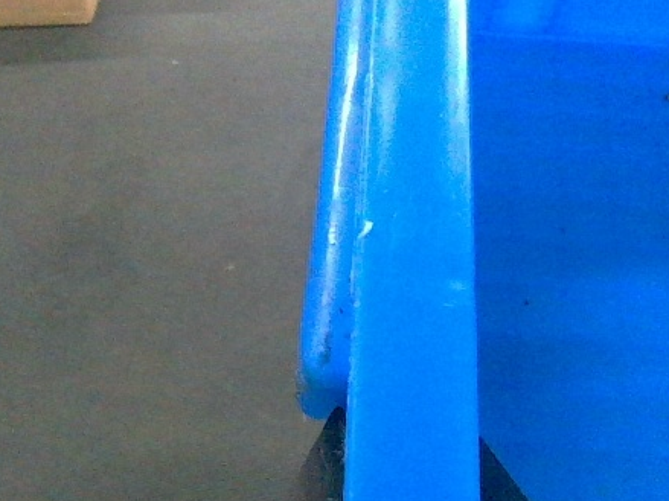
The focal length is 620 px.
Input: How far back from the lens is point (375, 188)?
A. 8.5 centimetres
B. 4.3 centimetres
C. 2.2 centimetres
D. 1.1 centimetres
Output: A. 8.5 centimetres
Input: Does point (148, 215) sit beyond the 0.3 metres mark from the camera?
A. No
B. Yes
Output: B. Yes
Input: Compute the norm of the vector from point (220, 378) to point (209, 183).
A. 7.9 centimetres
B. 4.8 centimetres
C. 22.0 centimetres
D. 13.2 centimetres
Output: C. 22.0 centimetres
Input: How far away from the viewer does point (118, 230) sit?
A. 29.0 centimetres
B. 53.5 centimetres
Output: B. 53.5 centimetres
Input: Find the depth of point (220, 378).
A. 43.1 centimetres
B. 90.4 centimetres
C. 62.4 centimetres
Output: A. 43.1 centimetres
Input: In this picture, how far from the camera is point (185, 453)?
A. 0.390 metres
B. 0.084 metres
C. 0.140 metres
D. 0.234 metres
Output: A. 0.390 metres
